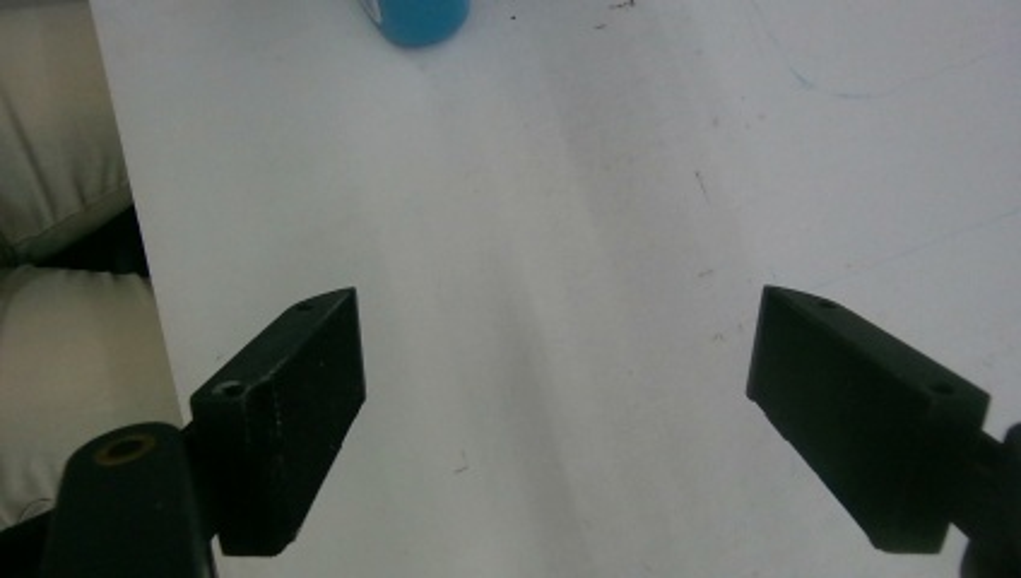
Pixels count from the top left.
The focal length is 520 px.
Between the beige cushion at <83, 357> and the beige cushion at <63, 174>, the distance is 159 millimeters.
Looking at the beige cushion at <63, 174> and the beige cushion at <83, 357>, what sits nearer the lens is the beige cushion at <83, 357>.
